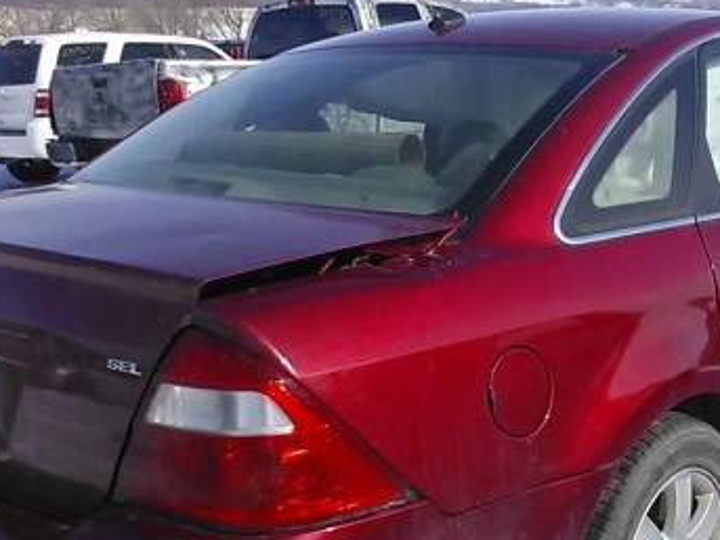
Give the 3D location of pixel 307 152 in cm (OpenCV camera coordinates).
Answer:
(-13, -30, 286)

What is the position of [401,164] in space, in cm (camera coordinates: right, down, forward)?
(10, -25, 267)

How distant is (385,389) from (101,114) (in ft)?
31.8

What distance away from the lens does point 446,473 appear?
203 centimetres

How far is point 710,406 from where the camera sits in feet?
8.79

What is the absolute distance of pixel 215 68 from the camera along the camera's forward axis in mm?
11059

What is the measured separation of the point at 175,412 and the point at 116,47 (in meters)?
13.0

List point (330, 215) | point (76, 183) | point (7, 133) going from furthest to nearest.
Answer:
point (7, 133) > point (76, 183) > point (330, 215)

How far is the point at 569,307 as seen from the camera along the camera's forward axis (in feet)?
7.43

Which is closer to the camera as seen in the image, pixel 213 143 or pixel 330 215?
pixel 330 215

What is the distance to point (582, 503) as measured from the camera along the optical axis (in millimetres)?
2271

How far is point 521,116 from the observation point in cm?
263

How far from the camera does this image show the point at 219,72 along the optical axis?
36.1ft

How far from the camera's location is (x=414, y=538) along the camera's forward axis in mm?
1992

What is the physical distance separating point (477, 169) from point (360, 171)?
321 millimetres

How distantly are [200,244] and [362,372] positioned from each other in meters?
0.45

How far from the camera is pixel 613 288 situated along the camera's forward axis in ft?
7.77

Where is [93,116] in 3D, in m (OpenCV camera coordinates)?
(-2.59, -1.49, 11.28)

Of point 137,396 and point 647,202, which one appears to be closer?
point 137,396

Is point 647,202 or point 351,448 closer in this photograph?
point 351,448

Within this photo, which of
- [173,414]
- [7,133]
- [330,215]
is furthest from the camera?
[7,133]

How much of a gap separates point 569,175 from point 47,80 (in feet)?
38.3

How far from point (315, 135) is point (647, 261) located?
0.96 meters
